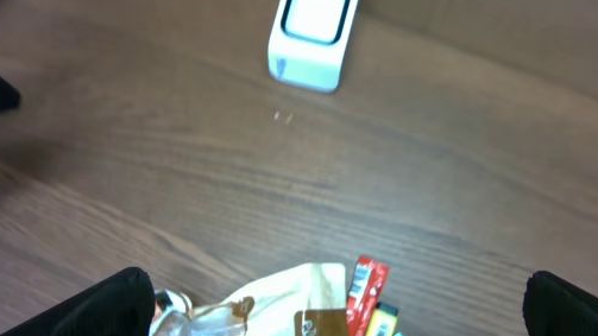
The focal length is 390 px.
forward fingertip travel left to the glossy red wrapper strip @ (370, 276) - 24 cm
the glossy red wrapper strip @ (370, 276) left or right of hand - right
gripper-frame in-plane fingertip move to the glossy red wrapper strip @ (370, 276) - right: 3 cm, then down: 22 cm
